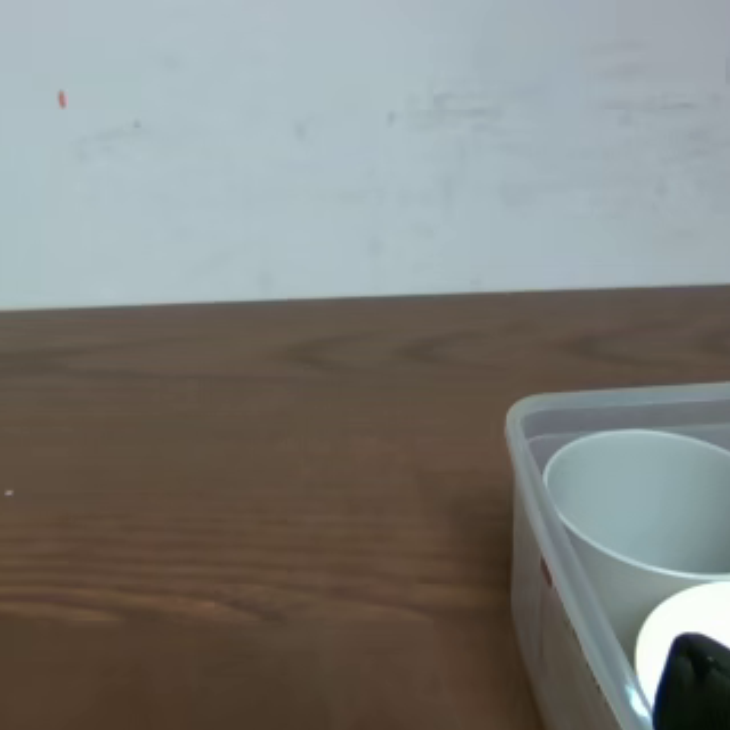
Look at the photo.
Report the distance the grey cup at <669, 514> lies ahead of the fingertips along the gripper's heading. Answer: 162mm
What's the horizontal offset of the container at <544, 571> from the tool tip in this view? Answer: 73mm to the right
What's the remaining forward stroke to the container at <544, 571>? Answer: 104mm
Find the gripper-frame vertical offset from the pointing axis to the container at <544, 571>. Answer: 66mm down
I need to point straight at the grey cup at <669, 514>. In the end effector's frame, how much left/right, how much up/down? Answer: 140mm to the right, 85mm down
